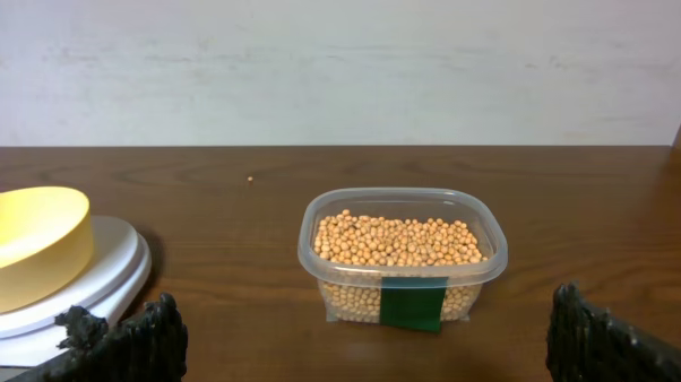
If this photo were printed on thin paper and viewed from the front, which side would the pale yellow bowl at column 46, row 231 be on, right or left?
Left.
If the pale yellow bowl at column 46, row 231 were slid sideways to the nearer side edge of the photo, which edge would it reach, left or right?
Left.
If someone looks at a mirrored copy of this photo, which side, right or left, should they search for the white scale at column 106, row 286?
Right.
